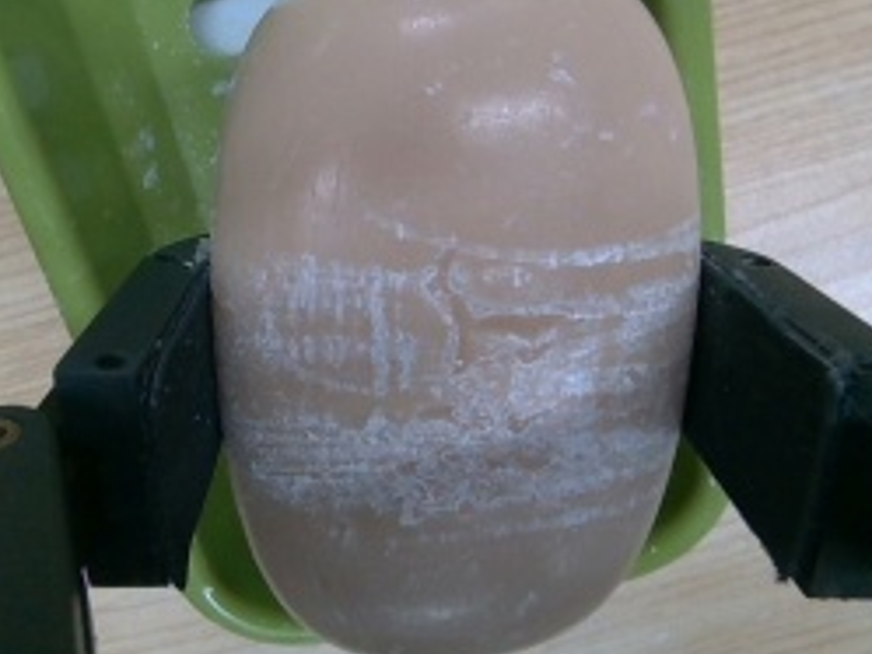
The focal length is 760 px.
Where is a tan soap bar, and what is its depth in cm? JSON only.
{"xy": [453, 278], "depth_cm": 6.7}
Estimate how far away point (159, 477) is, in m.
0.068
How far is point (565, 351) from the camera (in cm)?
7.0
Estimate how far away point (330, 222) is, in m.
0.066
